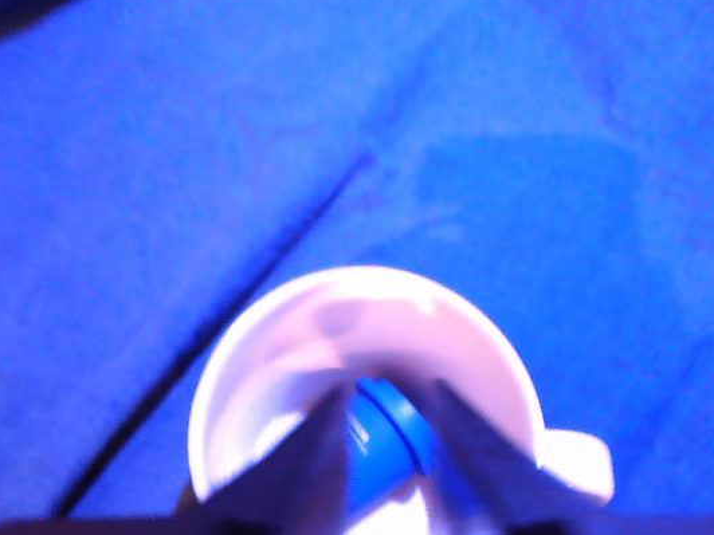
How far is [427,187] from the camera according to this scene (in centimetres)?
26.4

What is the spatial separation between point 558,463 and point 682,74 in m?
0.228

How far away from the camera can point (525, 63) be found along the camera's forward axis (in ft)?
1.001

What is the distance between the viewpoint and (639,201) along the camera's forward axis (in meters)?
0.267

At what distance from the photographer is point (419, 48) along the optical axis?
29.7 centimetres

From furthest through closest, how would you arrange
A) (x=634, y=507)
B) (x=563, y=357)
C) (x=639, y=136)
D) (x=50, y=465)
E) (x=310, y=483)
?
1. (x=639, y=136)
2. (x=563, y=357)
3. (x=634, y=507)
4. (x=50, y=465)
5. (x=310, y=483)

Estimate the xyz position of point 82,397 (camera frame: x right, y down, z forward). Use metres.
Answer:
(-0.086, 0.041, 0.192)

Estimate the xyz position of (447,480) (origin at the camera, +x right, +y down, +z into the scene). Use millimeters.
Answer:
(16, 38, 107)

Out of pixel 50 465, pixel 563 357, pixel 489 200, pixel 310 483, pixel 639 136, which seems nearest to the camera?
pixel 310 483

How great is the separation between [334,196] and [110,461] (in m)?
0.129

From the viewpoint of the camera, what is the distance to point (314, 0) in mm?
307

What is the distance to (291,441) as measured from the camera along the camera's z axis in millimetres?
100

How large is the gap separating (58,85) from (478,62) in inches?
7.74

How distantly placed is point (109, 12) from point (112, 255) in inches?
5.36

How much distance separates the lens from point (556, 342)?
0.768 feet

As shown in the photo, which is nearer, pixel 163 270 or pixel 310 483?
pixel 310 483

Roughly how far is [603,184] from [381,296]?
0.159m

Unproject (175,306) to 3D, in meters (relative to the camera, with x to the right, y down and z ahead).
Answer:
(-0.065, 0.014, 0.216)

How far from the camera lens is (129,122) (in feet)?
0.869

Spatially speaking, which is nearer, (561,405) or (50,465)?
(50,465)

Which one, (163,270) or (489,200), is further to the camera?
(489,200)

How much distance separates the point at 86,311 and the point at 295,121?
0.116m

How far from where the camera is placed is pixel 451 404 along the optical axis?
0.371ft
